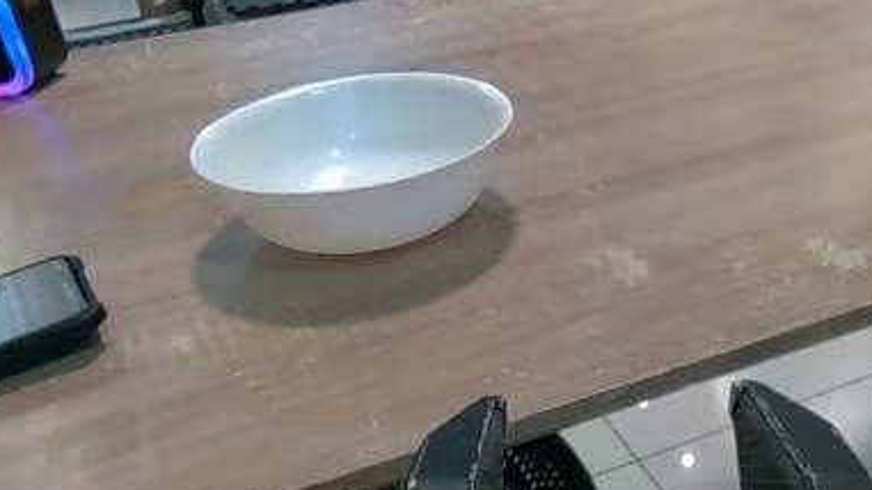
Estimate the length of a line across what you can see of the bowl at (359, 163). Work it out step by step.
Physical size ≈ 12.7 cm
Endpoints: (206, 183), (494, 147)
Apparent size = √((494 − 206)² + (183 − 147)²) = 290 px
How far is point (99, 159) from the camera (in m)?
0.569
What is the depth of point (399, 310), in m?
0.379
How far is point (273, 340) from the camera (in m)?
0.369
